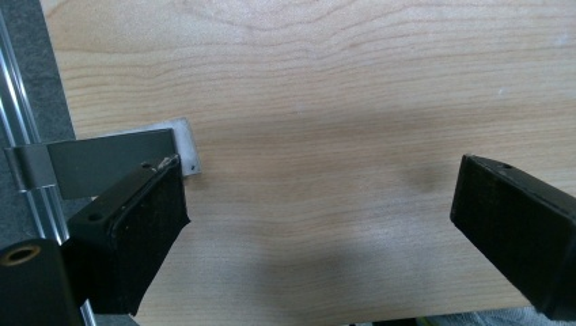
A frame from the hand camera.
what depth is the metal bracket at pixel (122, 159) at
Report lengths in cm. 9.8 centimetres.
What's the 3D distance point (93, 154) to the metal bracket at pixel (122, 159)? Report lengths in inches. Looks like 0.6 inches.
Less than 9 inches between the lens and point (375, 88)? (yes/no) yes
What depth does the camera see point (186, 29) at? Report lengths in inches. Point (186, 29) sits about 3.8 inches away.
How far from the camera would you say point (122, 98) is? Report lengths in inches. 4.0 inches.
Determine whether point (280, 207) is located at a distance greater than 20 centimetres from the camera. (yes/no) no
